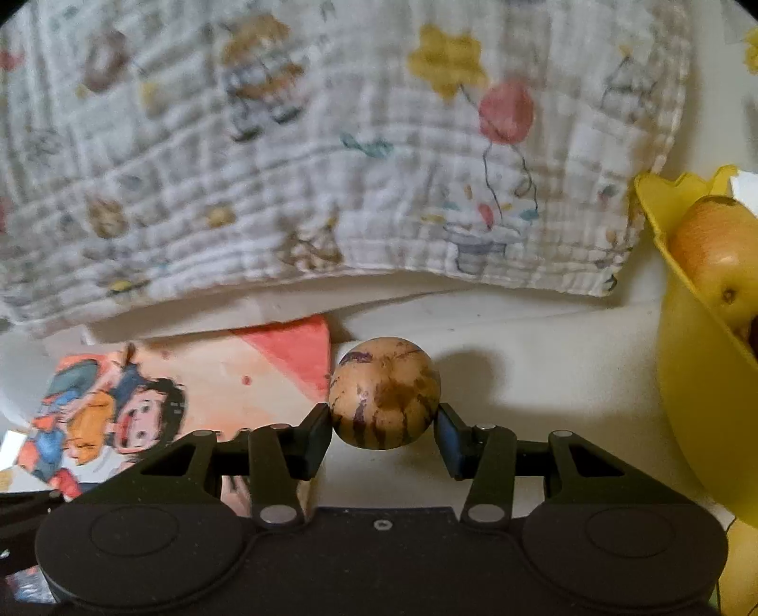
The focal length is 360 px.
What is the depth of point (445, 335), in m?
0.218
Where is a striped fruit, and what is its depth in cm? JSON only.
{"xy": [385, 384], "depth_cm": 12.5}
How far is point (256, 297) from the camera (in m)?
0.202
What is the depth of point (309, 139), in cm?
13.0
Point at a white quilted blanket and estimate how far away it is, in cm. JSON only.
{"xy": [183, 148], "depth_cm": 13.1}
